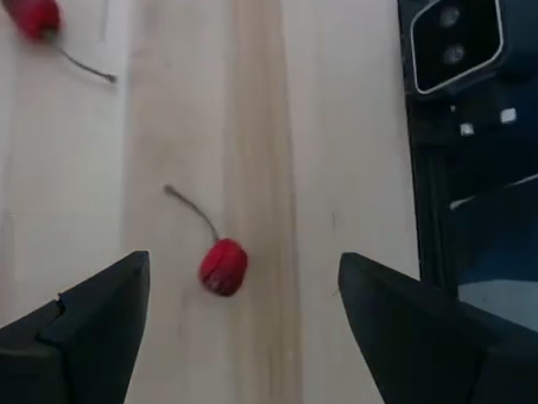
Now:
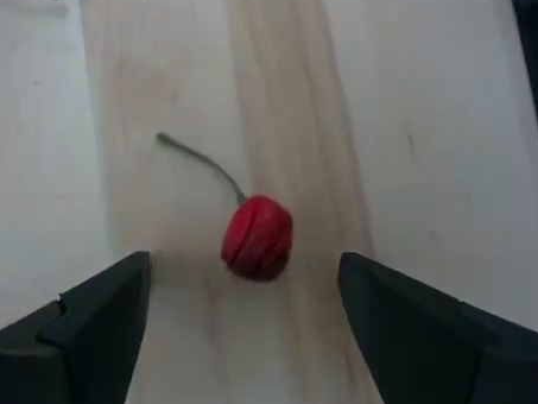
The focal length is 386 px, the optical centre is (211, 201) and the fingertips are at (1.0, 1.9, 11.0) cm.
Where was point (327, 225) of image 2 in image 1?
[270, 265]
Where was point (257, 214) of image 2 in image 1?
[225, 252]
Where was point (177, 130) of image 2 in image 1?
[179, 184]
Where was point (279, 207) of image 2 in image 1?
[241, 249]
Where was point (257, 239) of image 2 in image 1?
[223, 269]
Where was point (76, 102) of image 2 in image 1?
[112, 154]
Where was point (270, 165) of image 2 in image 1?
[238, 219]
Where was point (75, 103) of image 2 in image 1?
[111, 155]
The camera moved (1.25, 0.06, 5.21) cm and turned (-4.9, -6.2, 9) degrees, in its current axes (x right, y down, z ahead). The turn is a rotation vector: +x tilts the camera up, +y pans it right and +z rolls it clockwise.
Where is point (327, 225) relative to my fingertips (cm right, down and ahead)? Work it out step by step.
Same point in image 1: (270, 265)
Lens distortion: small
With the camera's turn undone = (270, 265) rotated by (4.9, 6.2, -9) degrees = (320, 219)
Disparity in x = 320 - 327 = -7 px, too small to triangulate
Depth by eye: about 11.8 cm
Right of the camera = (x - centre x) * depth / focal length = (327 - 211) * 11.8 / 386 = 3.5 cm
Down from the camera = (y - centre y) * depth / focal length = (225 - 201) * 11.8 / 386 = 0.7 cm
Offset = (right, down, depth) - fingertips = (3.5, 0.7, 11.8) - (1.0, 1.9, 11.0) = (2.5, -1.2, 0.8) cm
Between the fingers? maybe
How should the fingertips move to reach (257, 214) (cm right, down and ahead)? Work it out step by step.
Same point in image 1: (225, 252)
Lens distortion: small
With the camera's turn undone = (225, 252) rotated by (4.9, 6.2, -9) degrees = (272, 213)
Disparity in x = 272 - 257 = 15 px
Pixels from centre = 272 - 211 = 61 px
Depth = (focal length * move right - pixels from centre * move ahead) / disparity = (386 * 1.25 - 61 * 5.21) / 15 = (482.5 - 317.81) / 15 = 164.69 / 15 = 11.0 cm
Right of the camera = (x - centre x) * depth / focal length = (257 - 211) * 11.0 / 386 = 1.3 cm
Down from the camera = (y - centre y) * depth / focal length = (214 - 201) * 11.0 / 386 = 0.4 cm
Offset = (right, down, depth) - fingertips = (1.3, 0.4, 11.0) - (1.0, 1.9, 11.0) = (0.3, -1.5, 0.0) cm
Between the fingers? maybe
